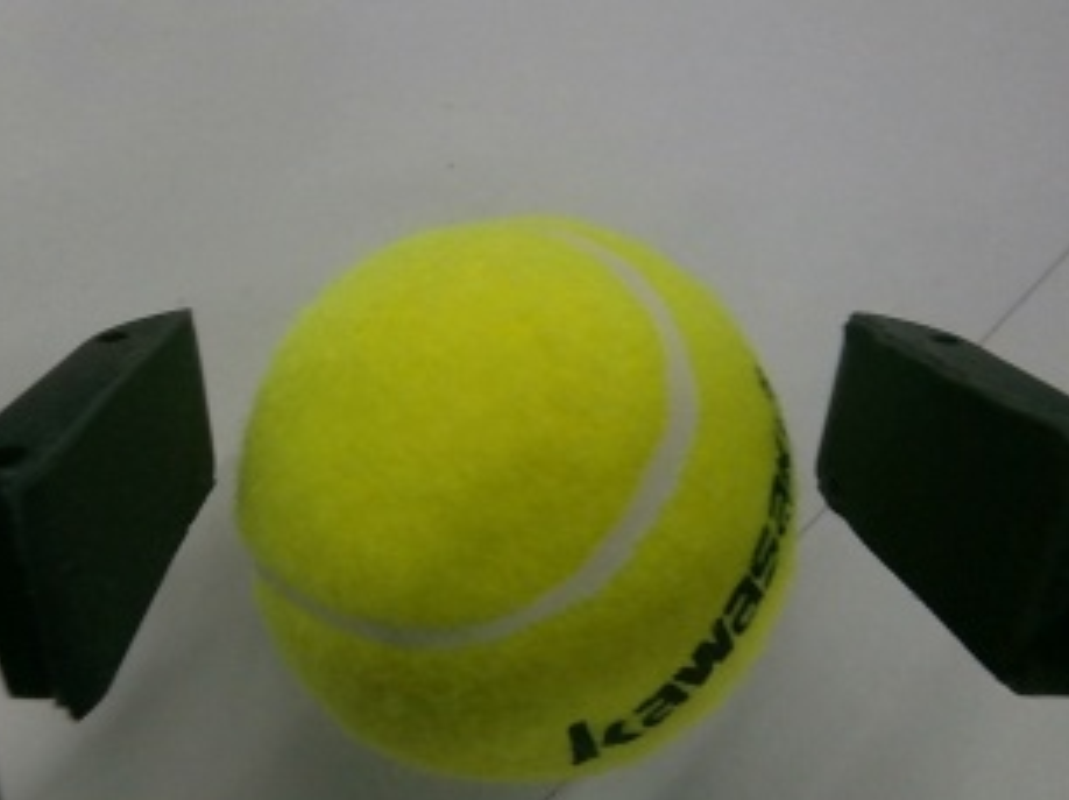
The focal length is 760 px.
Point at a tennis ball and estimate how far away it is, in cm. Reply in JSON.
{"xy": [515, 476], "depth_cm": 6.3}
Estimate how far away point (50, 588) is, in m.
0.07
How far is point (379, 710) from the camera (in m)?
0.07
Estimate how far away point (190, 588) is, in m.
0.12
